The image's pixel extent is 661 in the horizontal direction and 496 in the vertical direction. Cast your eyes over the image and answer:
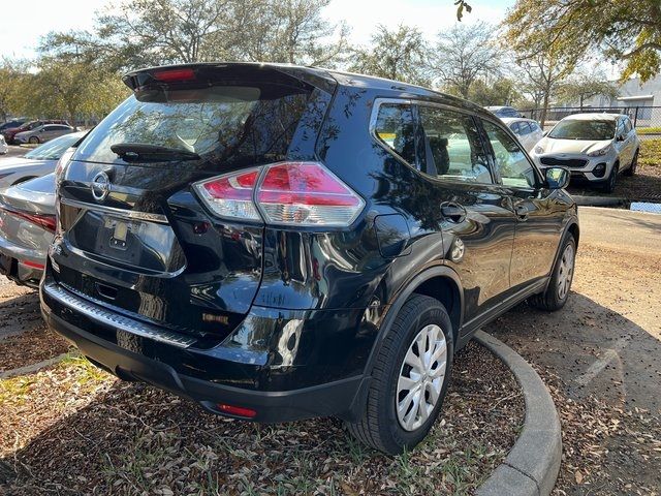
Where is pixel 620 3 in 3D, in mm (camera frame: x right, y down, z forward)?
(6405, -5400, 11930)

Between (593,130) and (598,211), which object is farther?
(593,130)

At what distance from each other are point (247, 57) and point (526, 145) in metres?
20.2

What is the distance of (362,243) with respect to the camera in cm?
219

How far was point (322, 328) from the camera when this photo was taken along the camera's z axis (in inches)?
82.0

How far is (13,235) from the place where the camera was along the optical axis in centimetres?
434

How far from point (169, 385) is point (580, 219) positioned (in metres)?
8.95

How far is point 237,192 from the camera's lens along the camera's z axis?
2080mm

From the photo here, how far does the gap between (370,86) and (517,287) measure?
2091 millimetres

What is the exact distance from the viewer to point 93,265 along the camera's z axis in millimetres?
2457

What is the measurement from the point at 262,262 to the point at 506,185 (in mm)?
2184

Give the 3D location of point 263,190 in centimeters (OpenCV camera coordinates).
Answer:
(-26, -22, 207)

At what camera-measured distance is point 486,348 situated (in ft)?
12.8

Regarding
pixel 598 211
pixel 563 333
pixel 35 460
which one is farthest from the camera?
pixel 598 211

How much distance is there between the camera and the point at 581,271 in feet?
21.0

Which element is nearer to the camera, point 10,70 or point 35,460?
point 35,460

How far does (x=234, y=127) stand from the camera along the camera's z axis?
228 centimetres

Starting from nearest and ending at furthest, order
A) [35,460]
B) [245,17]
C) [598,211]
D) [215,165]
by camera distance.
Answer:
[215,165], [35,460], [598,211], [245,17]

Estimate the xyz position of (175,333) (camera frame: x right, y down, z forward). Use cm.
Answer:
(-62, 34, 217)

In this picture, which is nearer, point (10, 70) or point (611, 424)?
point (611, 424)

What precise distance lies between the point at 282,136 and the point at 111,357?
3.91 feet

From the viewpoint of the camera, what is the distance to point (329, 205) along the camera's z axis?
2.13 metres

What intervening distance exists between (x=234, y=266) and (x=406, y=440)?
4.07ft
